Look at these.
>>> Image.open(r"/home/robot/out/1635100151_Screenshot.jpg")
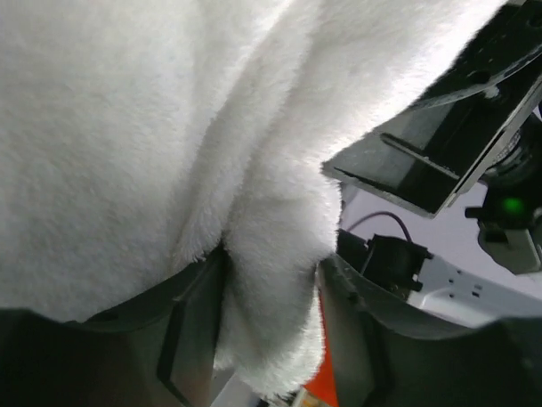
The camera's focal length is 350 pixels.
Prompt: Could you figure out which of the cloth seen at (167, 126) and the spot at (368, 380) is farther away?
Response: That would be the cloth seen at (167, 126).

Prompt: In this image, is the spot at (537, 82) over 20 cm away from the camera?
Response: no

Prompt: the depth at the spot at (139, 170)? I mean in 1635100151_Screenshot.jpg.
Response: It's about 10.5 cm away.

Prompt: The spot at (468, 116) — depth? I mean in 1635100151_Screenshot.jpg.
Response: 16.5 cm, roughly.

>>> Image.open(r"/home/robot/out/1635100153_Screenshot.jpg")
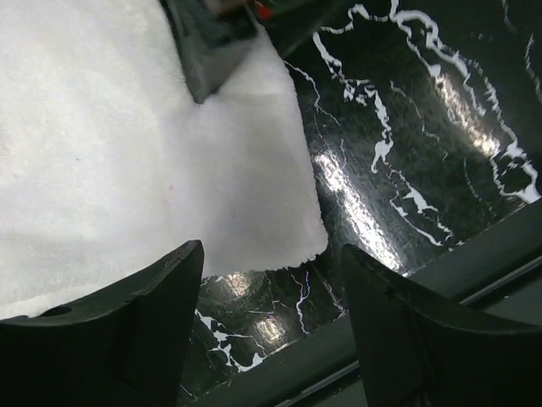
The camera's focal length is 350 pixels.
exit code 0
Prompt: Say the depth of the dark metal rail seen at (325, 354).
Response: That's 23.3 cm.

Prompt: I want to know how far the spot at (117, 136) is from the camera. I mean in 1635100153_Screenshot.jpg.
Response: About 20.4 cm from the camera.

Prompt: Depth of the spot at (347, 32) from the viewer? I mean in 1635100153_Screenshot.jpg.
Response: About 21.5 cm from the camera.

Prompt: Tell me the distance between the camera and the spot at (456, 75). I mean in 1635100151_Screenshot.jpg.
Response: 14.8 cm from the camera.

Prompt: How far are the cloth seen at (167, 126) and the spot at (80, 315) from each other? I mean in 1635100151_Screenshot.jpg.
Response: They're about 6.5 cm apart.

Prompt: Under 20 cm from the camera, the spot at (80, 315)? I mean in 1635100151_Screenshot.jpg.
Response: yes

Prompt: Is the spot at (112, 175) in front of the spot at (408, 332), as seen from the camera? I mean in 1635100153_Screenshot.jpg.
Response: no

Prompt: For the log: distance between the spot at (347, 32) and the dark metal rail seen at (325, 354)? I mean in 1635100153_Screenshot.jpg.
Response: I'd say 20.9 cm.

